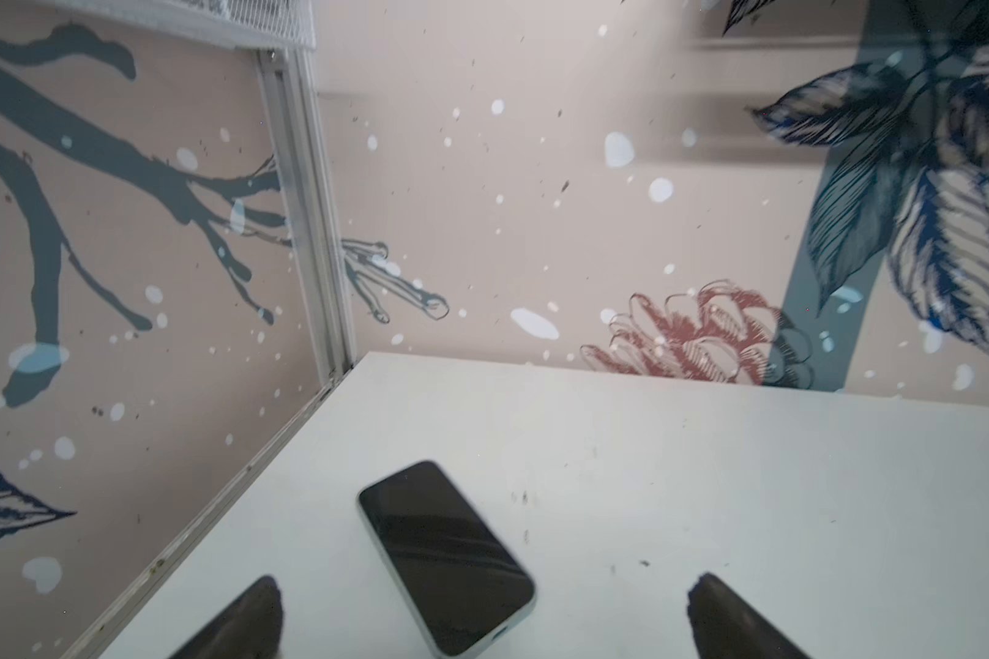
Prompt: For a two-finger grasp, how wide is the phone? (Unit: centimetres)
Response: around 7.1 cm

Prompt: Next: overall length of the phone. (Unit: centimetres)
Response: around 14.4 cm

